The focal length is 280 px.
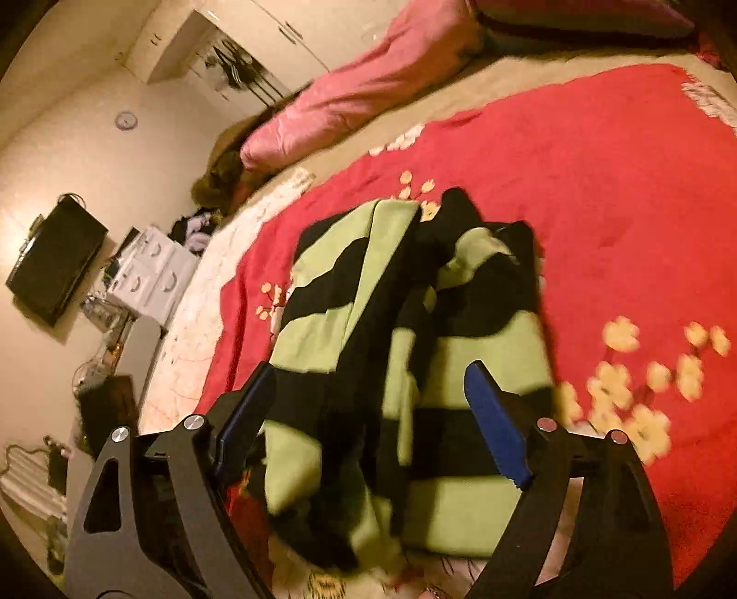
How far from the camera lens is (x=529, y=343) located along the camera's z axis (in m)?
0.12

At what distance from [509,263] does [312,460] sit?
0.488 feet

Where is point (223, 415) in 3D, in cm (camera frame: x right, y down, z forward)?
(-4.5, 3.8, 7.4)

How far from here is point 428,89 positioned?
1.706ft

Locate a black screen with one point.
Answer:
(55, 262)

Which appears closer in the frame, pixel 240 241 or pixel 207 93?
pixel 240 241

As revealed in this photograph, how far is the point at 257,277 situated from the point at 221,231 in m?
0.71

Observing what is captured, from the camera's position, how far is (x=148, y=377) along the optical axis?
43.79 inches

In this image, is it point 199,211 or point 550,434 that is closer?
point 550,434

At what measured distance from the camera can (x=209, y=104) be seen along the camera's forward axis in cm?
237.9

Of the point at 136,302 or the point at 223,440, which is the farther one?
the point at 136,302

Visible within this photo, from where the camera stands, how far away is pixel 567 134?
0.20 metres

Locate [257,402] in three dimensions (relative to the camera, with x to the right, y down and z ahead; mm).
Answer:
(-39, 39, 90)

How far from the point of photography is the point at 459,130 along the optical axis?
12.09 inches

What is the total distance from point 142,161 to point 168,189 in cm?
38.8

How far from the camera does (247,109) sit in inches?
102.42

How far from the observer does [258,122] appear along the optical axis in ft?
2.88

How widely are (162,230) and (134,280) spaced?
69.8 centimetres
